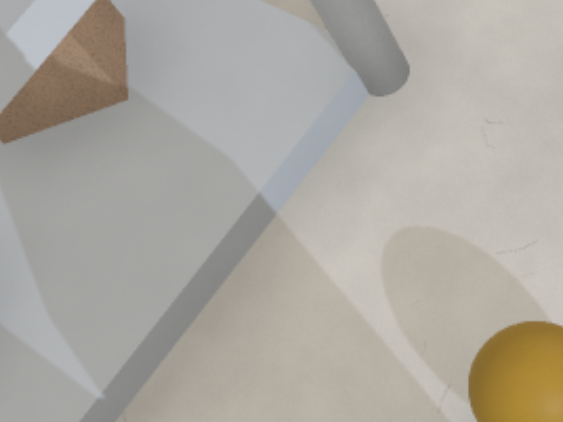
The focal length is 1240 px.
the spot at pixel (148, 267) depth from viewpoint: 0.486 m
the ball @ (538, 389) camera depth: 0.377 m
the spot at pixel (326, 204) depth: 0.489 m
